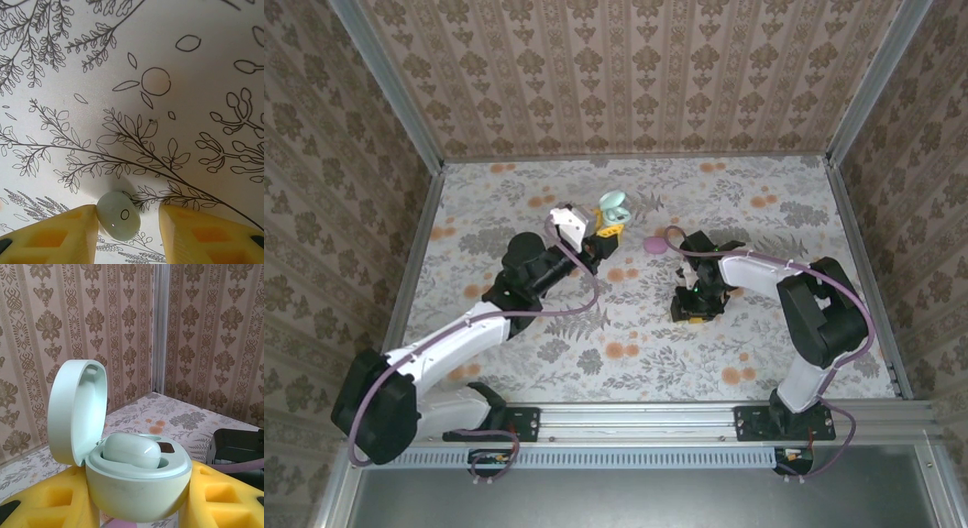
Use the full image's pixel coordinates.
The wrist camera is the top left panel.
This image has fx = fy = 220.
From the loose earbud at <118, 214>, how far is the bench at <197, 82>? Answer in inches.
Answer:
2.4 in
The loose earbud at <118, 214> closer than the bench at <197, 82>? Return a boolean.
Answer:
false
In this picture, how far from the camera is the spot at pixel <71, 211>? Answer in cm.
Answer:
8.3 cm
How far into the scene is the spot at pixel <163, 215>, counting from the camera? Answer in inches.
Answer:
3.4 in
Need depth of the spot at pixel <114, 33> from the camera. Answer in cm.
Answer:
6.2 cm
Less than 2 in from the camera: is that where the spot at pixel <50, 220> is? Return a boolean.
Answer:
false
